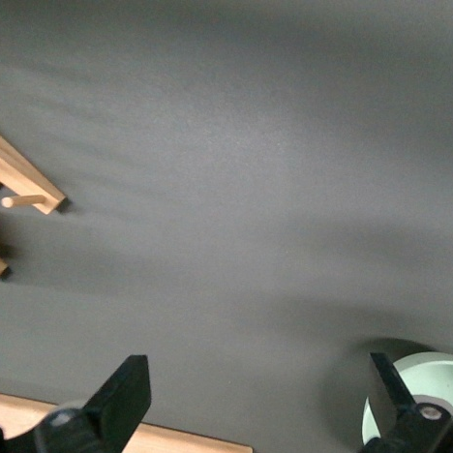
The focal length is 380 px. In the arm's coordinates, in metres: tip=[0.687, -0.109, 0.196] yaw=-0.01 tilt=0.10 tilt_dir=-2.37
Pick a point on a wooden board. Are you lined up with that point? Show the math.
Wooden board: at (152, 445)
Going straight down, the gripper lands at: (287, 268)
Error right in the image ≈ -0.147 m
Error up in the image ≈ -0.190 m
Image right, in the arm's axes = (cos(yaw), sin(yaw)) = (cos(-0.01), sin(-0.01)) = (1.000, -0.010)
Image up, in the arm's axes = (-sin(yaw), cos(yaw)) = (0.010, 1.000)
Move = error right × image right + error up × image up = -0.147 × (1.000, -0.010) + (-0.190) × (0.010, 1.000) = (-0.149, -0.189) m
Target = tip + move = (0.687, -0.109) + (-0.149, -0.189) = (0.538, -0.298) m
Length of the move = √((-0.149)² + (-0.189)²) = 0.241 m
Lined up (within 0.02 m)? 0.241 ≥ 0.02, so no
